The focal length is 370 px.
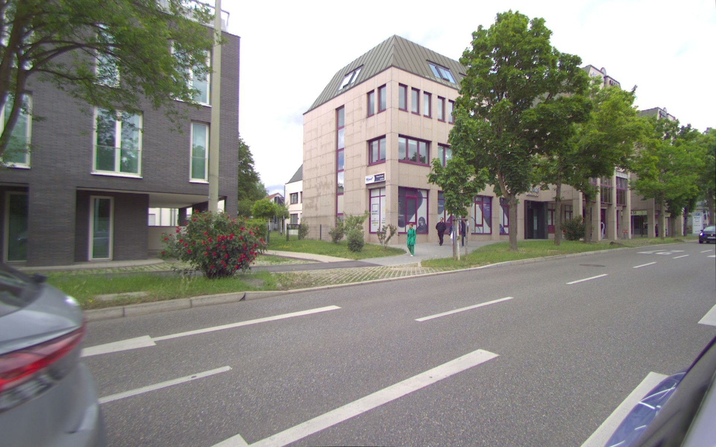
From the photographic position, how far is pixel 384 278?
9607 millimetres

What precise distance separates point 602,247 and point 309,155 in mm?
22442

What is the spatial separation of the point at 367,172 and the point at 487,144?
9240 mm

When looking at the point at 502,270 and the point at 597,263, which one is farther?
the point at 597,263

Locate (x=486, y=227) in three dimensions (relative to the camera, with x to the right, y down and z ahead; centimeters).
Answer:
(1070, 62, 2971)

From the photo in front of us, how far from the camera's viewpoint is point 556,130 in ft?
59.6

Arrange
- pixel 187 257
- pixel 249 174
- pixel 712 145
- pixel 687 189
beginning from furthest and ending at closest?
1. pixel 249 174
2. pixel 712 145
3. pixel 687 189
4. pixel 187 257

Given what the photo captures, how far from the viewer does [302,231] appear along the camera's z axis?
29.2 meters

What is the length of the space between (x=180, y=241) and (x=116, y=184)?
9.03 meters

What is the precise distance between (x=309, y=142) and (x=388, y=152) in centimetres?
1105

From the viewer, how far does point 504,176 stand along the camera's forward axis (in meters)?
18.5

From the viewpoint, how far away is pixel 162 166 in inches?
624

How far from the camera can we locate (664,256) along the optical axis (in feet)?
55.0

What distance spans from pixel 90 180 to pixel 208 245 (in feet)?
31.6

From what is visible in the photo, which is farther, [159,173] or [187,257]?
[159,173]

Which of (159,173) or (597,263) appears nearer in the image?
(597,263)

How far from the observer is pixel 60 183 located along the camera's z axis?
1385cm

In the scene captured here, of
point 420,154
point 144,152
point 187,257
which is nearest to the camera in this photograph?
point 187,257

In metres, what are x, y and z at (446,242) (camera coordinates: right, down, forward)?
(6.28, 1.48, 24.87)

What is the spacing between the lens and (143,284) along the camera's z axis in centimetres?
764

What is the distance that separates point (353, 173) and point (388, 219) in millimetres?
5058

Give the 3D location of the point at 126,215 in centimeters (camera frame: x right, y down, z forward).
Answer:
(-994, -17, 1627)

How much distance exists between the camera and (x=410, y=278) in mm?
9996
